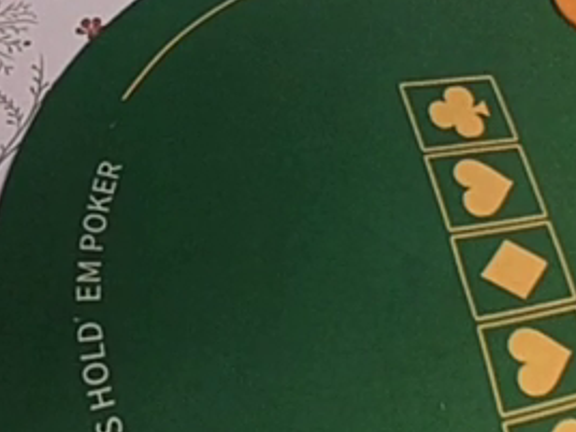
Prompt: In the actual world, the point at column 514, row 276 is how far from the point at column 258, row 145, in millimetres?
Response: Around 138 mm.

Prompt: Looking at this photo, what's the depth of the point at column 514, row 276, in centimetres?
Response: Around 33.4 cm.

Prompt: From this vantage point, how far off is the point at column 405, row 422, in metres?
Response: Around 0.298 m.

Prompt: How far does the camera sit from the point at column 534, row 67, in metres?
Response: Around 0.396 m.

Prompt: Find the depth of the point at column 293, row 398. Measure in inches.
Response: Around 11.8 in.

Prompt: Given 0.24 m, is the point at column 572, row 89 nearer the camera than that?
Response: No.

